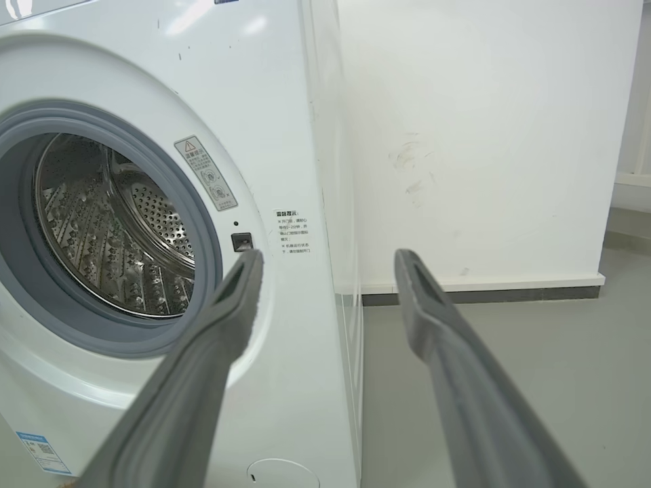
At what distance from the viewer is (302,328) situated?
0.40 meters

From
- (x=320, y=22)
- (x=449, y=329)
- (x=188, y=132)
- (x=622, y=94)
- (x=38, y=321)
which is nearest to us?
(x=449, y=329)

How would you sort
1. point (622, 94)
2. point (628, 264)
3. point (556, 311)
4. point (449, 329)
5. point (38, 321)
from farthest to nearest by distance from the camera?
point (628, 264)
point (556, 311)
point (622, 94)
point (38, 321)
point (449, 329)

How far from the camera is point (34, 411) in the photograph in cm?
53.7

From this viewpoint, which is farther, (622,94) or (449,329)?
(622,94)

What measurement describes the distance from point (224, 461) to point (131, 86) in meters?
0.54

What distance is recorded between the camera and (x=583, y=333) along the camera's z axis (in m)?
0.85

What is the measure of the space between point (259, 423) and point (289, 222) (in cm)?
31.2

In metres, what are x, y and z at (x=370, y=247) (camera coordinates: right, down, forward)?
(0.135, 0.008, 1.015)

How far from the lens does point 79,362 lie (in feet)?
1.65

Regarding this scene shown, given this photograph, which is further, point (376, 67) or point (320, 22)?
point (376, 67)

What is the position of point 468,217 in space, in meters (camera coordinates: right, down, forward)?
(0.400, -0.076, 0.937)

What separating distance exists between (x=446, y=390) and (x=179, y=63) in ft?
1.09

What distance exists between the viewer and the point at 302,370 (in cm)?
42.3

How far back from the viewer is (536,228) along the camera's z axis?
92.0cm

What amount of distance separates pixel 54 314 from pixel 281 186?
412 mm

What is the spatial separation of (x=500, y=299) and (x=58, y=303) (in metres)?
1.06

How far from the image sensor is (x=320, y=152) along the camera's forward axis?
0.32 m

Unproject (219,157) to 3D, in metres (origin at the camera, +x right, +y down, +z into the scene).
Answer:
(-0.109, -0.089, 0.343)

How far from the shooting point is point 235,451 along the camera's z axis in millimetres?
509

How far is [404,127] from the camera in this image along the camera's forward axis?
2.875 ft

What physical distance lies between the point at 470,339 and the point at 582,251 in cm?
108.7
